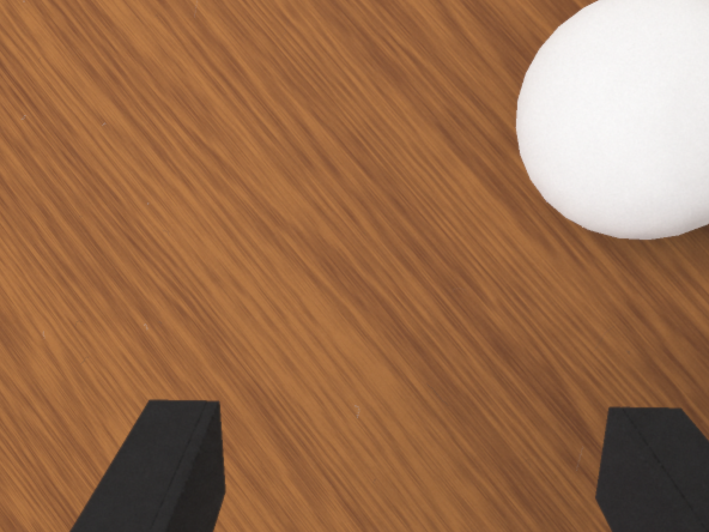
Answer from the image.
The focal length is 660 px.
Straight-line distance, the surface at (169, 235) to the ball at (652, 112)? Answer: Best guess: 179mm.
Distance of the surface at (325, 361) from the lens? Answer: 245mm from the camera.
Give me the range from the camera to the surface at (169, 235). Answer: Roughly 258mm from the viewpoint.
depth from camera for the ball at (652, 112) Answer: The depth is 149mm.
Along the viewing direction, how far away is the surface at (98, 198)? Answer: Somewhere near 265mm.
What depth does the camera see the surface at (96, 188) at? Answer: Its depth is about 265mm.
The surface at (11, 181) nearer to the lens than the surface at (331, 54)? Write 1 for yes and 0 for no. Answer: 0
